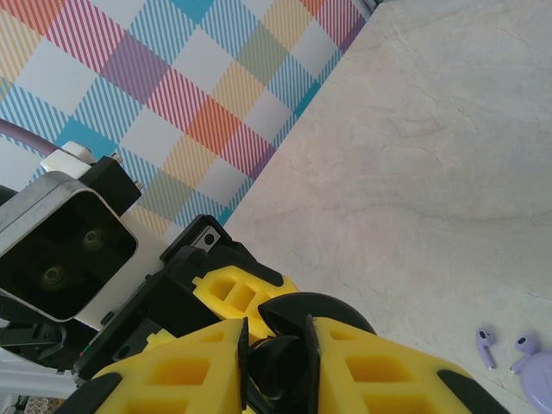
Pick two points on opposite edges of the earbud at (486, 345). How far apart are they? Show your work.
True size: about 3.0 cm
Edge pixels: (486, 330), (486, 366)
Apparent size = 366 - 330 = 36 px
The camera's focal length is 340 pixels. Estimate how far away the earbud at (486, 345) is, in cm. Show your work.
Distance = focal length * true size / apparent size = 340 * 3.0 / 36 = 28.3 cm
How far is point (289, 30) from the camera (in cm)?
68.9
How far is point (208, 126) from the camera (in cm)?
68.7
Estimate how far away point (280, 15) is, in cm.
67.1
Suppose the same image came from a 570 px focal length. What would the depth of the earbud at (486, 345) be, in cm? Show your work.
Distance = focal length * true size / apparent size = 570 * 3.0 / 36 = 47.5 cm
